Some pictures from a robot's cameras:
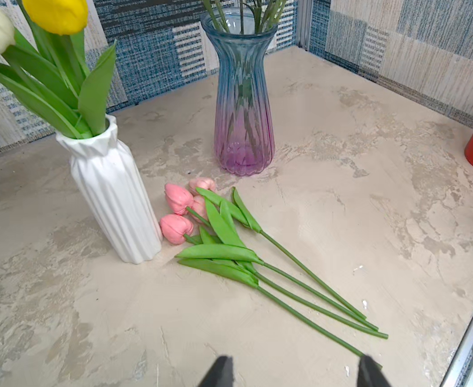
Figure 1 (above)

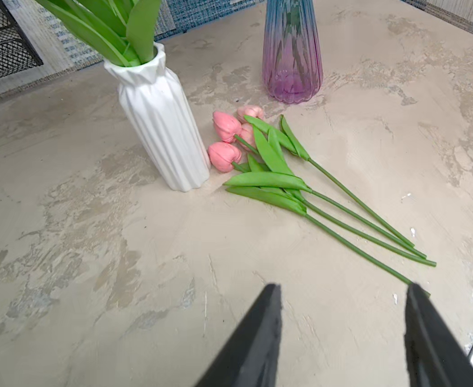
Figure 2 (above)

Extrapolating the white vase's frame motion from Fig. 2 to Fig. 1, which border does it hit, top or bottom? bottom
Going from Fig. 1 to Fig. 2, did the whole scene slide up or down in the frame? up
